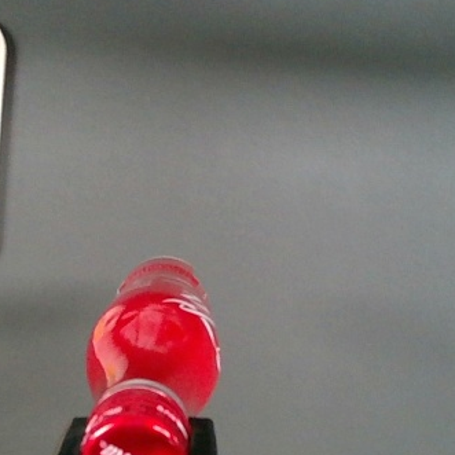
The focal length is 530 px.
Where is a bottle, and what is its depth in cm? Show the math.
Location: (153, 347)
Endpoints: (88, 380), (214, 388)
Size in pixels = √((214 − 88)² + (388 − 380)²) = 126 px
Real size ≈ 4.6 cm
Distance = focal length × real size ÷ size in pixels = 530 × 4.6 ÷ 126 = 19.3 cm
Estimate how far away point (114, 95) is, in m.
0.555
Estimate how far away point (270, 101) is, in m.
0.553
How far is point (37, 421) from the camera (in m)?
0.617
